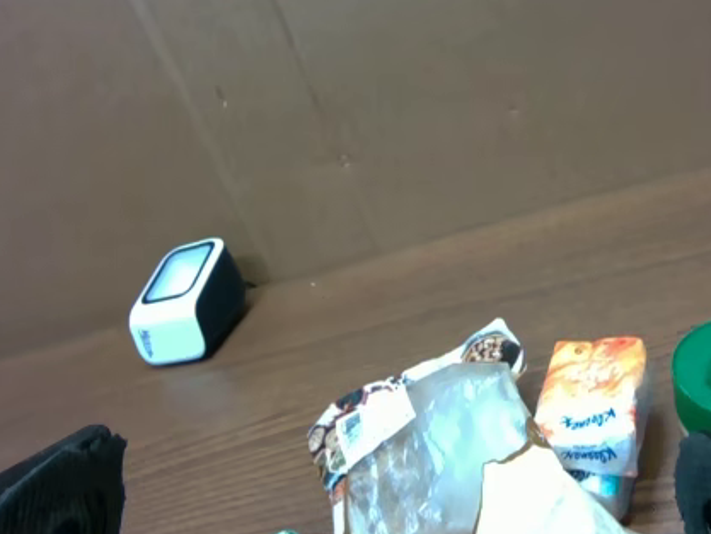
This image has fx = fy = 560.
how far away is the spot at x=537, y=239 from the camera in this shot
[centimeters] 53.6
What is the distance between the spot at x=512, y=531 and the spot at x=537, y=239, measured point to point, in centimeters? 35.9
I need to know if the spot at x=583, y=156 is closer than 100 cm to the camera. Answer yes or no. yes
